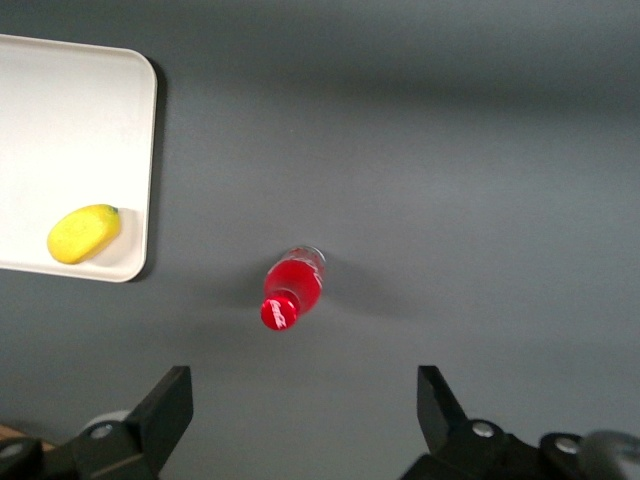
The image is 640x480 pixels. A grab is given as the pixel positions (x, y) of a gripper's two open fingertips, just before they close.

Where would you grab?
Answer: [[90, 195], [94, 271]]

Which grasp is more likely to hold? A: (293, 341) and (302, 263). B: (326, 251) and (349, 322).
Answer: A

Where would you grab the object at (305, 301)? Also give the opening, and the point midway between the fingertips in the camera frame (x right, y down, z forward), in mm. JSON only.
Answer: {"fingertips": [[241, 291], [331, 298]], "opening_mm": 71, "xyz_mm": [-30, 43, 306]}

